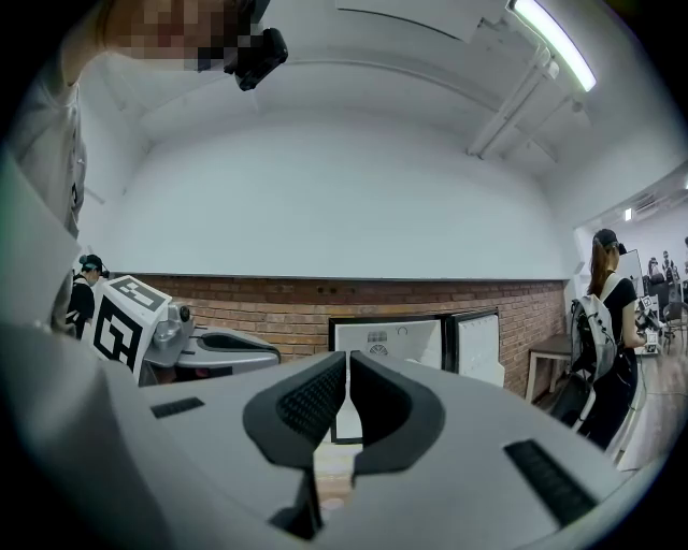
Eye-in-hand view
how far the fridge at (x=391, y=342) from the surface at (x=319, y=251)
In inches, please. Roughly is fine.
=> About 22 inches.
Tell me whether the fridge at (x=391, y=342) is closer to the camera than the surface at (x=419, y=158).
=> Yes.
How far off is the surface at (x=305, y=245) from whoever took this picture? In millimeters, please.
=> About 838 millimeters.
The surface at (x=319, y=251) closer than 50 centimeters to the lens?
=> No.
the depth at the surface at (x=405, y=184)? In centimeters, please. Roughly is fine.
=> About 99 centimeters.
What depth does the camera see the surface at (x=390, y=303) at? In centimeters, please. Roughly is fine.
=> About 95 centimeters.
